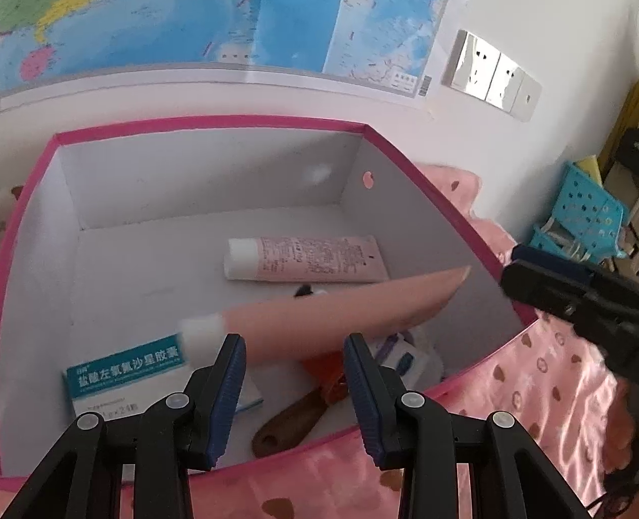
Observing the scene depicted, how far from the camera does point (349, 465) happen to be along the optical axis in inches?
6.76

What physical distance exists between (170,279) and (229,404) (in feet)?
0.57

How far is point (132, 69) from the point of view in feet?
0.62

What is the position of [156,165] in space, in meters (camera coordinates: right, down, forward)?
(-0.135, -0.080, 0.227)

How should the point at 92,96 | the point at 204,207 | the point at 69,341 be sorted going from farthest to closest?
the point at 204,207 → the point at 92,96 → the point at 69,341

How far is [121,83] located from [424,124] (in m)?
0.35

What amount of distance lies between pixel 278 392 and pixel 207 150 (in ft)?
0.66

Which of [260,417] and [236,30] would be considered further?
[236,30]

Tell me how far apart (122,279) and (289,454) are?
0.672 feet

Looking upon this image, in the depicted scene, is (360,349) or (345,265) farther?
(345,265)

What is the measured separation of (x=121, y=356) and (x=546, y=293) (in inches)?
9.27

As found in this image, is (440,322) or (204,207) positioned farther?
(204,207)

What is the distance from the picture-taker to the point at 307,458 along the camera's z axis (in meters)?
0.17

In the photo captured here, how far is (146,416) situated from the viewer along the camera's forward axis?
64 millimetres

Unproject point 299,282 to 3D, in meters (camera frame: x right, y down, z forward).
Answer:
(-0.016, 0.019, 0.257)

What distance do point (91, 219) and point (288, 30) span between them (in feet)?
0.82

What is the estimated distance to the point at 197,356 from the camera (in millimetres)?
138

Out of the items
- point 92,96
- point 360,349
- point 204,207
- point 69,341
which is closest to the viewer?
point 360,349

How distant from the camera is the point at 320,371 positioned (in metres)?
0.19

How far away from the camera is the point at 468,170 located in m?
0.46

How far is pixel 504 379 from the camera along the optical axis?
249mm

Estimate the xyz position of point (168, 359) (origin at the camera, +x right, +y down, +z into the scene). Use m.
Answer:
(-0.093, 0.062, 0.169)

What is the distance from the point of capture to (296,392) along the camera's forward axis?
195mm
